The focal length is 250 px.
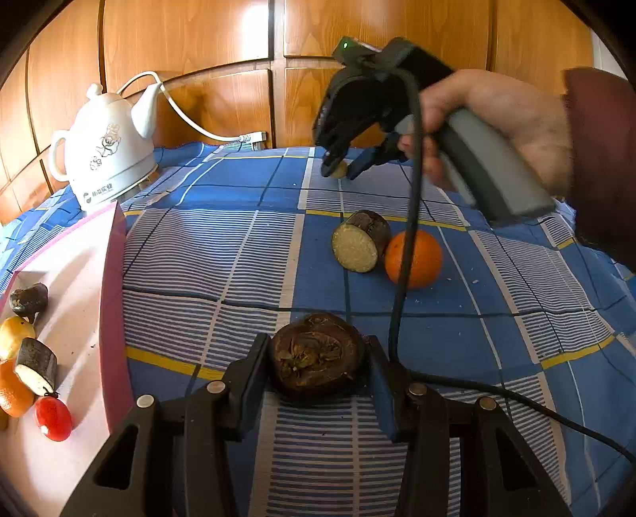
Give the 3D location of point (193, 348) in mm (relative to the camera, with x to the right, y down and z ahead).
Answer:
(-66, 38, 116)

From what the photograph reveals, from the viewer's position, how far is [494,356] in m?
0.118

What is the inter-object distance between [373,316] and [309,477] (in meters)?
0.095

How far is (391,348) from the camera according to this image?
0.120m

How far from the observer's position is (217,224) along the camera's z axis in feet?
0.654

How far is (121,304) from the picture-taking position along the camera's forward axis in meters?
0.127

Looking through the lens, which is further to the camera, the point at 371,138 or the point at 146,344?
the point at 371,138

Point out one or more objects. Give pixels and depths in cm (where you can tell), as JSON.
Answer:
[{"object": "blue checked cloth", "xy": [239, 259], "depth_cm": 16.9}, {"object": "white kettle", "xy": [105, 147]}, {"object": "red fruit", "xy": [54, 418]}, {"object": "black cable", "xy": [402, 278]}, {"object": "dark brown round fruit", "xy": [316, 358], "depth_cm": 9.9}, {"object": "pink tray", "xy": [111, 278], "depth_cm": 12.1}]

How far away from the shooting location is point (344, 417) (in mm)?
97

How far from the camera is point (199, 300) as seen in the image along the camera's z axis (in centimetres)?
13.9

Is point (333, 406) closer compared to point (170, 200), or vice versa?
point (333, 406)

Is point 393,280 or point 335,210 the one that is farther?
point 335,210

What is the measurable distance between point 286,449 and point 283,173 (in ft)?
0.926

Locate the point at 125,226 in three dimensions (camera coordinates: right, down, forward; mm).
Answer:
(-198, -53, 192)

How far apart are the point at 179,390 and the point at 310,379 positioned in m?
0.066

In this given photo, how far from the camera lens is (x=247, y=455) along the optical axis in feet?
0.265

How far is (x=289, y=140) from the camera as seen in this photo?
386 mm

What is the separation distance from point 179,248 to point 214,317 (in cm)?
8.0
